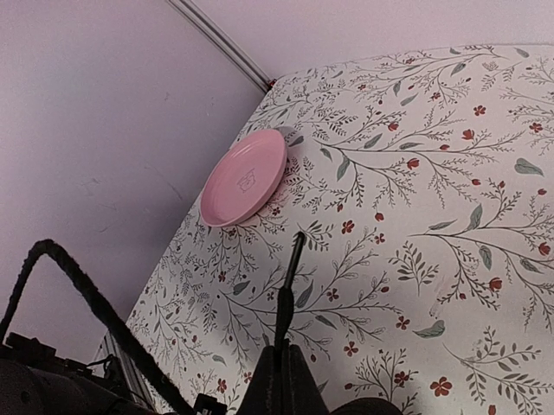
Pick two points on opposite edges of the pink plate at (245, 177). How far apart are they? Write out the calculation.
True size ≈ 19.3 cm
Edge pixels: (205, 222), (282, 137)
Size in the image = √((282 − 205)² + (222 − 137)²) = 115 px
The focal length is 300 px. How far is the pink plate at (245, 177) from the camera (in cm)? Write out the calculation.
Depth = focal length × true size ÷ size in the image = 300 × 19.3 ÷ 115 = 50.3 cm
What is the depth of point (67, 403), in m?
0.105
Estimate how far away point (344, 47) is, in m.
0.493
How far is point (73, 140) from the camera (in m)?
0.501
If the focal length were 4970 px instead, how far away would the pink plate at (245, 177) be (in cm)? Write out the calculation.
Depth = focal length × true size ÷ size in the image = 4970 × 19.3 ÷ 115 = 834.1 cm
